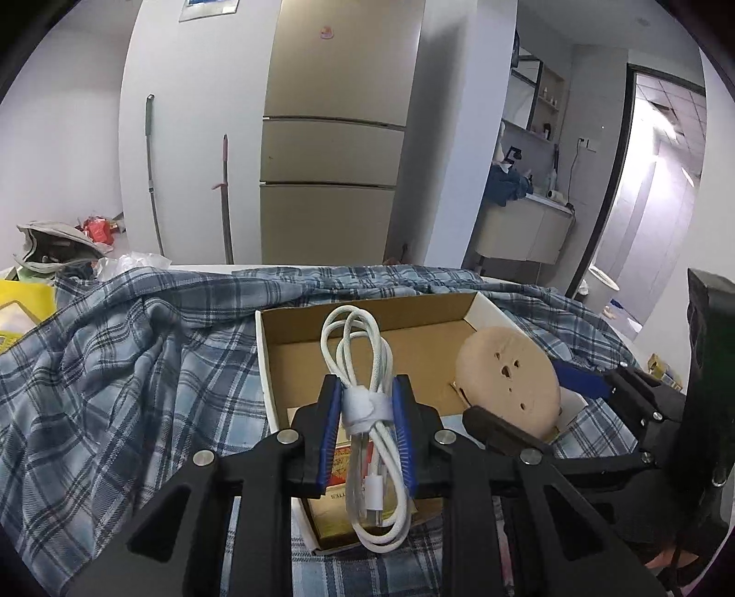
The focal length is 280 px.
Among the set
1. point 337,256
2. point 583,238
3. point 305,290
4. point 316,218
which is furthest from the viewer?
point 583,238

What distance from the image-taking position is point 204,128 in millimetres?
1041

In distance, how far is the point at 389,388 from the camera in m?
0.120

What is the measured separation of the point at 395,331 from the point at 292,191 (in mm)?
860

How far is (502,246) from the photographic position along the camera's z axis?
4.700ft

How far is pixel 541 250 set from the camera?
1530mm

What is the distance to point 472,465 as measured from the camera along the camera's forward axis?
63mm

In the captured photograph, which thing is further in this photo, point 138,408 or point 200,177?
point 200,177

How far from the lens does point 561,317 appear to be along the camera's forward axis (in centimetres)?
33.4

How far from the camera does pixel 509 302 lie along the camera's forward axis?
354 millimetres

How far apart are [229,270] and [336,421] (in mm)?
326

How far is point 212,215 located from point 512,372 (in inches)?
63.38

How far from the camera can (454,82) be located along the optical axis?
917 mm

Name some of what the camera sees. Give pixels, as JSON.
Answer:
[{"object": "bundled white cable", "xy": [362, 363]}]

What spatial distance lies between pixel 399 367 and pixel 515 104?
194.5 centimetres

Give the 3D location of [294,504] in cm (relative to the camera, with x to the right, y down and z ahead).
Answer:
(-3.3, 8.9, 10.4)

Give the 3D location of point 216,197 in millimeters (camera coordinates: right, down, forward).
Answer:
(-811, -608, 1281)

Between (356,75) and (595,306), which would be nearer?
(356,75)
